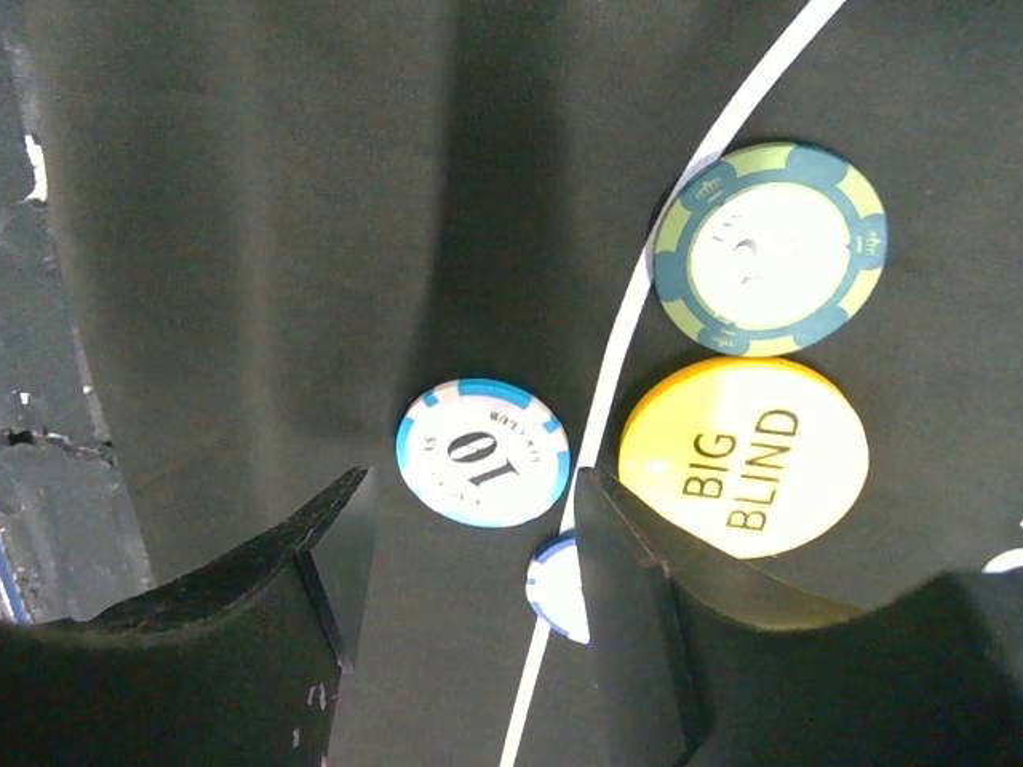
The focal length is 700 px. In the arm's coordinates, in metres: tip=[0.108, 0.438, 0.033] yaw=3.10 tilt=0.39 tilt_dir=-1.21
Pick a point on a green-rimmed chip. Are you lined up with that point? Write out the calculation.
Green-rimmed chip: at (769, 248)
Where the gripper would land: (482, 450)
Gap right in the picture ≈ 0.052 m
Gap up in the picture ≈ 0.051 m
Picture right, in the arm's axes = (cos(yaw), sin(yaw)) = (cos(3.10), sin(3.10)) = (-0.999, 0.042)
Picture up, in the arm's axes = (-sin(yaw), cos(yaw)) = (-0.042, -0.999)
Move = gap right × picture right + gap up × picture up = 0.052 × (-0.999, 0.042) + 0.051 × (-0.042, -0.999) = (-0.054, -0.049) m
New position = tip + move = (0.108, 0.438) + (-0.054, -0.049) = (0.054, 0.389) m
Distance to move = √((-0.054)² + (-0.049)²) = 0.073 m
Lined up (within 0.02 m)? 0.073 ≥ 0.02, so no
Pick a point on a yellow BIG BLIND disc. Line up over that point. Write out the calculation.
Yellow BIG BLIND disc: at (744, 456)
Where the gripper would land: (482, 450)
Gap right in the picture ≈ 0.056 m
Gap up in the picture ≈ 0.006 m
Picture right, in the arm's axes = (cos(yaw), sin(yaw)) = (cos(3.10), sin(3.10)) = (-0.999, 0.042)
Picture up, in the arm's axes = (-sin(yaw), cos(yaw)) = (-0.042, -0.999)
Move = gap right × picture right + gap up × picture up = 0.056 × (-0.999, 0.042) + 0.006 × (-0.042, -0.999) = (-0.056, -0.004) m
New position = tip + move = (0.108, 0.438) + (-0.056, -0.004) = (0.052, 0.434) m
Distance to move = √((-0.056)² + (-0.004)²) = 0.056 m
Lined up before the move (within 0.02 m)? 0.056 ≥ 0.02, so no
